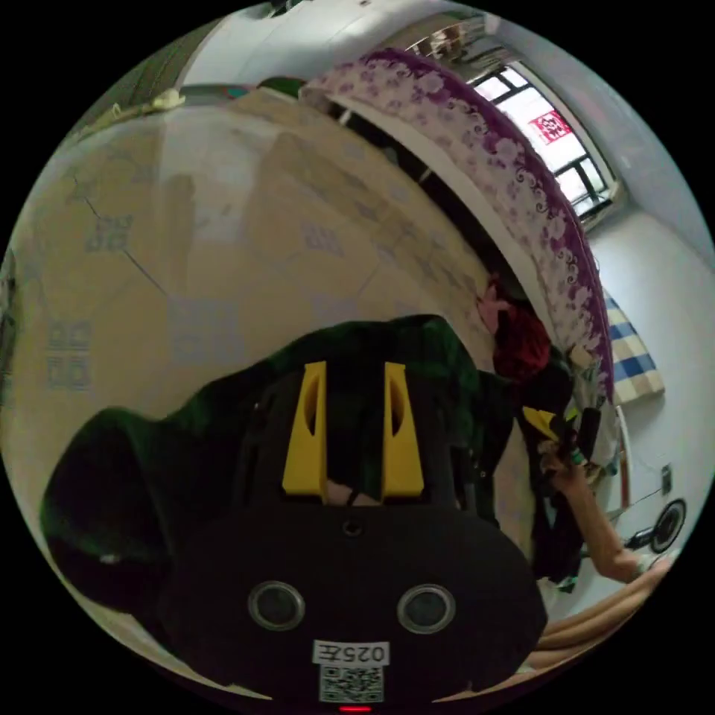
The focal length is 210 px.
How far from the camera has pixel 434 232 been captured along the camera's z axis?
2.448 feet

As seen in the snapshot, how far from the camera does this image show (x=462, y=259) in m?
0.84

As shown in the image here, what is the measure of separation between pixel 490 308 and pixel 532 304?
1.002 ft

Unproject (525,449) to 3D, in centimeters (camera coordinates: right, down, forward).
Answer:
(75.0, 38.7, 73.7)

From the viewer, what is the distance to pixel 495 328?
857 mm

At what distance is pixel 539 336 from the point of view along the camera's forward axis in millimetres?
757

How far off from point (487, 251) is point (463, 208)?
0.820 ft

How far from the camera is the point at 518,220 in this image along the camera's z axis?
615mm

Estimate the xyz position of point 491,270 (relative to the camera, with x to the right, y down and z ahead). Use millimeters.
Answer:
(690, -503, 923)

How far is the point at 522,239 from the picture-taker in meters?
0.67

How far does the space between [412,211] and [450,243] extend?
0.23 metres

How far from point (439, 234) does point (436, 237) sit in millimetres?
29

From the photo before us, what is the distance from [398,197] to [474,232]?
0.43 m

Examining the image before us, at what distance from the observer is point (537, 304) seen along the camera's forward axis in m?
0.85

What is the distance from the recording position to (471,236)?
0.83 m

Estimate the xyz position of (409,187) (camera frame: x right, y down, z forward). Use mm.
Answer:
(204, -765, 692)

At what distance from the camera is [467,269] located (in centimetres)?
84.8
